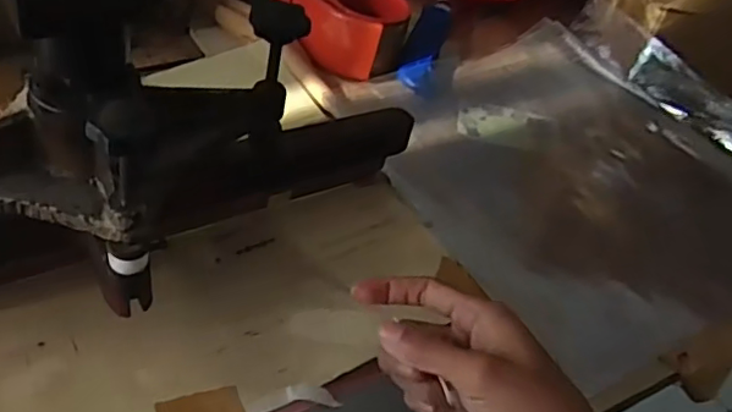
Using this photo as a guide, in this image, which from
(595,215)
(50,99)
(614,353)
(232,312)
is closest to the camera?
(50,99)

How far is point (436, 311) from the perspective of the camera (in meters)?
0.370

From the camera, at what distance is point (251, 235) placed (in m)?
0.485

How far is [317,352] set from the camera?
421 millimetres

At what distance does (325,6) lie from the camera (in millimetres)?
647

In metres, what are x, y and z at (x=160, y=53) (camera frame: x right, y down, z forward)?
(-0.204, -0.150, 0.643)

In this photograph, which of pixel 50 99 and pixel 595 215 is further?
pixel 595 215

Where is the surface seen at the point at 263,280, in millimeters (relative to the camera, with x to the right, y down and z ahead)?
(-71, 50, 456)

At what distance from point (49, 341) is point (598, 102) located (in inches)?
22.18

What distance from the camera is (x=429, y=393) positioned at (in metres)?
0.346

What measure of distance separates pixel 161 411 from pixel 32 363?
3.24 inches

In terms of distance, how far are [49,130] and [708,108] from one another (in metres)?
0.572

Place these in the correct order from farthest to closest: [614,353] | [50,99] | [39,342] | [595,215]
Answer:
1. [595,215]
2. [614,353]
3. [39,342]
4. [50,99]

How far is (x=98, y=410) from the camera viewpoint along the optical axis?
0.371 meters

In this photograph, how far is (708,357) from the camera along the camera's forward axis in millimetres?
507

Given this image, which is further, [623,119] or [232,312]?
[623,119]

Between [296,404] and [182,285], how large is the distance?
10.8 centimetres

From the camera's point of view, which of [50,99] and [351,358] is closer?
[50,99]

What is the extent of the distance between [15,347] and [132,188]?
0.459 ft

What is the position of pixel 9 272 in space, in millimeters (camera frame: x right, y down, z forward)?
(-226, 42, 403)

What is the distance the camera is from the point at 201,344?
414 millimetres

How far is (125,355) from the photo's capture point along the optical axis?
395 millimetres

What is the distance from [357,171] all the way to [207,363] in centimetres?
20.9
